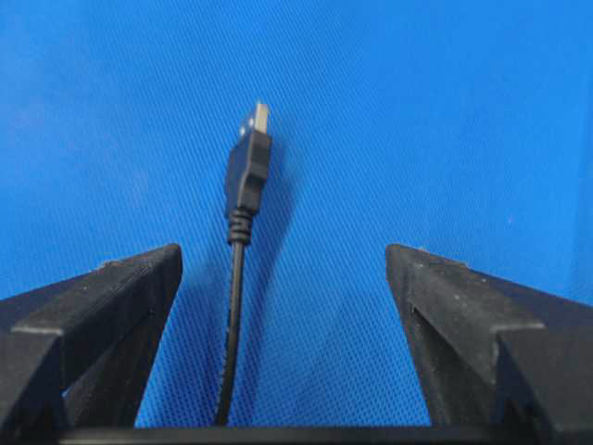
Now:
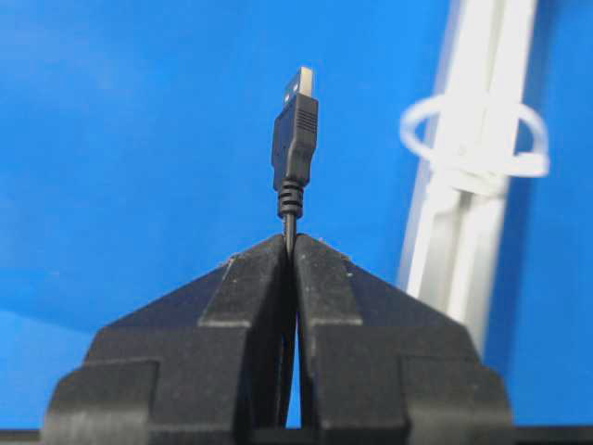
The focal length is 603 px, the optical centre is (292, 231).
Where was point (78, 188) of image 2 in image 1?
hidden
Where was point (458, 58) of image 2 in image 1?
out of view
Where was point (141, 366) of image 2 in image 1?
on the gripper
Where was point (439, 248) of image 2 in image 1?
out of view
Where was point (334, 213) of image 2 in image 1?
hidden
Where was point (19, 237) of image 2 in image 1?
out of view
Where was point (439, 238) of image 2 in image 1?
out of view
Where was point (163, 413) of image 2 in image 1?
on the gripper
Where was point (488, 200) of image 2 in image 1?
out of view
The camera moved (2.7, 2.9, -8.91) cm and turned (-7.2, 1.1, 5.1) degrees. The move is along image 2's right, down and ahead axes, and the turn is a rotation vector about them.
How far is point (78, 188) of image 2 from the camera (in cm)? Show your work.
Match in image 1: hidden, so can't triangulate
Depth ≈ 25.1 cm
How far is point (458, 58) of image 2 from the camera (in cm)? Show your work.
Match in image 1: out of view, so can't triangulate
Depth ≈ 26.2 cm
